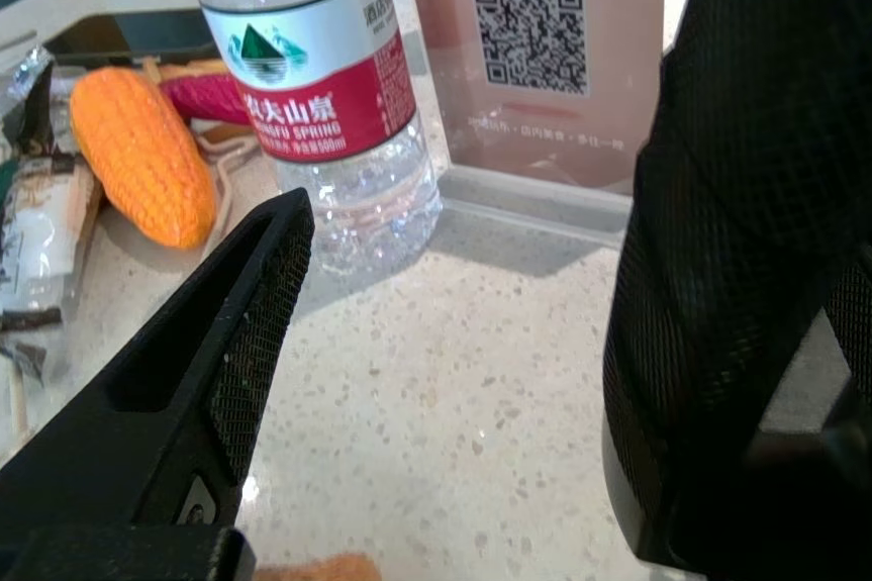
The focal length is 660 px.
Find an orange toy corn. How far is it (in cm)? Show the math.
Position in the image: (132, 134)
Edge pixels: (102, 183), (190, 133)
Apparent size = sqrt((190 - 102)^2 + (183 - 133)^2) = 101 px
True size: about 4.5 cm
Distance = focal length * true size / apparent size = 660 * 4.5 / 101 = 29.4 cm
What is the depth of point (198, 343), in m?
0.10
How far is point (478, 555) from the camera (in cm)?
18.6
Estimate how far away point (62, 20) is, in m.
0.57
